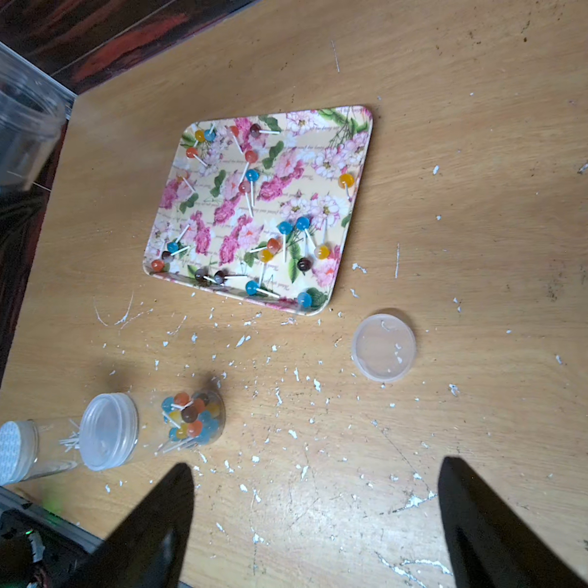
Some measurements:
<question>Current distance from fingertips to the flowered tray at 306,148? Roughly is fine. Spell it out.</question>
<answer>Thirty-five centimetres</answer>
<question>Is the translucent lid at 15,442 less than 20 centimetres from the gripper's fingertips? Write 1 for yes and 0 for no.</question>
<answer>0</answer>
